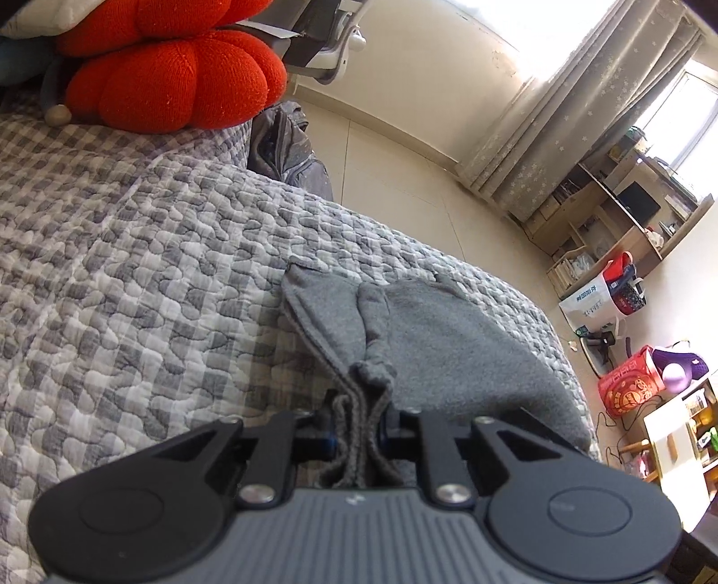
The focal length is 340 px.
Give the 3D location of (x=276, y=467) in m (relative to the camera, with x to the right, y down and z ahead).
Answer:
(-0.017, 0.034, 0.069)

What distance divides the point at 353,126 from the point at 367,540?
2223mm

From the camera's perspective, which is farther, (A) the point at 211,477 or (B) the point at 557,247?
(B) the point at 557,247

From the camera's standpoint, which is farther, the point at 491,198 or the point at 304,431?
the point at 491,198

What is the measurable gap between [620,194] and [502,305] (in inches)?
93.13

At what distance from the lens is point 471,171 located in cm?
197.4

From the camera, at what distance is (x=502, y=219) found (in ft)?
7.05

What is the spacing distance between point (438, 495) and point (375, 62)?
2277 millimetres

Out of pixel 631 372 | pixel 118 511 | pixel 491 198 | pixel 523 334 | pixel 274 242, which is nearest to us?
pixel 118 511

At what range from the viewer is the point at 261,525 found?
50mm

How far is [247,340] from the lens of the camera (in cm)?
23.9

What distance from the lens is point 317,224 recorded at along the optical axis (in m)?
0.36

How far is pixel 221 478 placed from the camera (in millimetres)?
71

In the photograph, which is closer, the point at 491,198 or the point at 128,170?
the point at 128,170

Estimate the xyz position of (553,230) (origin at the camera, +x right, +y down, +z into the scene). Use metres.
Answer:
(1.476, -0.633, 2.106)

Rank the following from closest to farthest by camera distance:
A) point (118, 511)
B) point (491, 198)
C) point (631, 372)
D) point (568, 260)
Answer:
point (118, 511)
point (631, 372)
point (568, 260)
point (491, 198)

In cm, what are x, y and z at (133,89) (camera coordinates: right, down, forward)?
(-26.5, -27.1, 26.5)

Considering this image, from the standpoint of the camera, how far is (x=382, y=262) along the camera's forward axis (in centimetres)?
36.9

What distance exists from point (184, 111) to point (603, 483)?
477mm

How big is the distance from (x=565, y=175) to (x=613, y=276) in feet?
2.96

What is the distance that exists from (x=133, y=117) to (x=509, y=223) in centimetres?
240.1

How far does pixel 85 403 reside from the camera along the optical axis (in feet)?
0.49

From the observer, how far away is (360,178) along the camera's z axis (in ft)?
4.78
